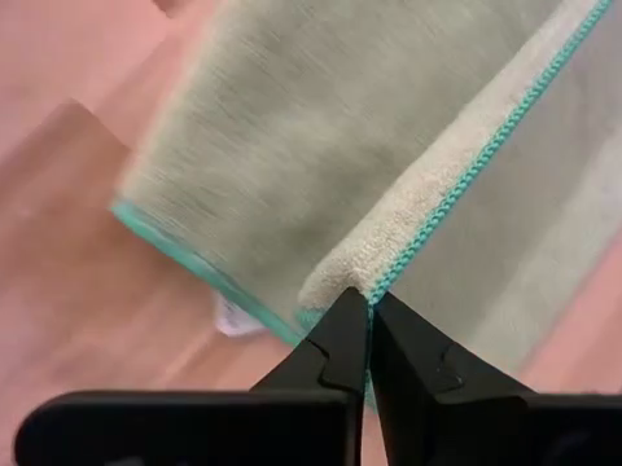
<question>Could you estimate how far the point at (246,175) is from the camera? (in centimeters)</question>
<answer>Around 15.4 cm.</answer>
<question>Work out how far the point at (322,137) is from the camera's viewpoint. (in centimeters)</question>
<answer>16.2 cm from the camera.</answer>
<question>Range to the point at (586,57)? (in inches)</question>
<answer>The point at (586,57) sits about 8.0 in away.</answer>
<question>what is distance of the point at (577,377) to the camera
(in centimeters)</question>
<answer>The camera is 23.7 cm from the point at (577,377).</answer>
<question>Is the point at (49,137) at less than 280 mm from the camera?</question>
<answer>Yes.</answer>
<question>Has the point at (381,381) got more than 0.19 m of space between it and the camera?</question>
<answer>No.</answer>
